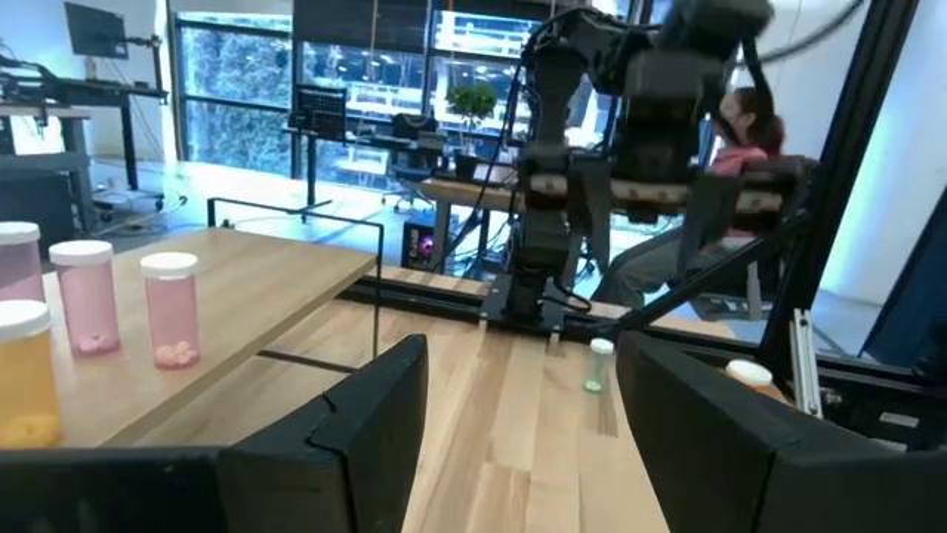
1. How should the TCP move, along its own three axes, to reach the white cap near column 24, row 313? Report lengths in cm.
Left: 19.1 centimetres / down: 2.5 centimetres / forward: 7.4 centimetres
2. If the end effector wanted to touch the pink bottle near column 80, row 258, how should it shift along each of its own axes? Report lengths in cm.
Left: 22.5 centimetres / down: 2.6 centimetres / forward: 14.5 centimetres
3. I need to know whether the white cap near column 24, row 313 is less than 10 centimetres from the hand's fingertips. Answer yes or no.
No
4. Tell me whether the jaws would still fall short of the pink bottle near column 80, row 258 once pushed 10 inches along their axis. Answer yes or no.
No
